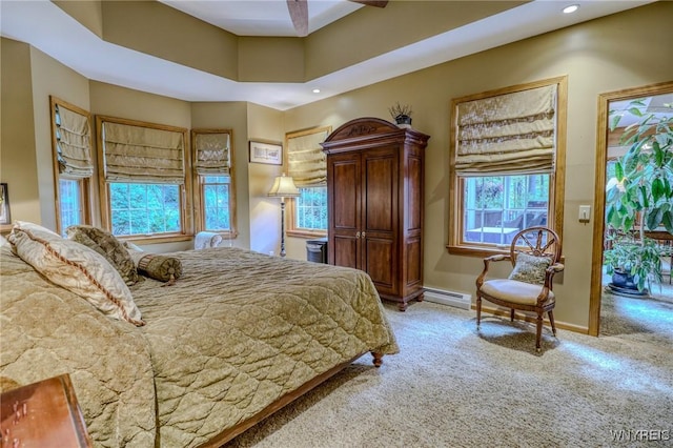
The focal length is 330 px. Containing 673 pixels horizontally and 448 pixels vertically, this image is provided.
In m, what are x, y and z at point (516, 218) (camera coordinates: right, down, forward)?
(1.93, -0.06, 3.48)

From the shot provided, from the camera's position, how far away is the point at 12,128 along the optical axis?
2.99 metres

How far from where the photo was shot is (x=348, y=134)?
12.7ft

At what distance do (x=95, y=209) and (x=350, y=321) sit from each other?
379 cm

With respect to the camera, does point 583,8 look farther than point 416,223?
No

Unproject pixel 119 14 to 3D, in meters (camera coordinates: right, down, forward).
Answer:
(-2.09, -2.02, 3.13)

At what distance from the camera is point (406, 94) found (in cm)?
404

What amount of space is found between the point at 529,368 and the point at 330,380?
1.46 meters

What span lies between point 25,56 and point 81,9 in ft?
2.66

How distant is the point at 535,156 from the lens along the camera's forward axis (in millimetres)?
3137

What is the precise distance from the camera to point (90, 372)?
114 cm

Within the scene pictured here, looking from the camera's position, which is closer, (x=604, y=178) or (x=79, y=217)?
(x=604, y=178)

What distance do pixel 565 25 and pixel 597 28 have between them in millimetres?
251

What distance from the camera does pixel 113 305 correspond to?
1354 mm

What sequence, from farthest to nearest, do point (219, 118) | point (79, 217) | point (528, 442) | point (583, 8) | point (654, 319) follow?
point (219, 118)
point (79, 217)
point (654, 319)
point (583, 8)
point (528, 442)

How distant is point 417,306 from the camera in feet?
12.4

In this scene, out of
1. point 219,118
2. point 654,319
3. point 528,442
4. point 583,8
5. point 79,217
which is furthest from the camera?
point 219,118

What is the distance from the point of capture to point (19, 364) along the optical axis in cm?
104

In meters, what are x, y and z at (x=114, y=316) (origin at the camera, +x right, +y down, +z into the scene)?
(-0.92, 0.38, 1.34)

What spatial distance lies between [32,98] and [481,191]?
182 inches

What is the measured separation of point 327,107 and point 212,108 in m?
1.74

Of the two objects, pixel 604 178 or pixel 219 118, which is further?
pixel 219 118

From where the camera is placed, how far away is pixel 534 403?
6.52ft
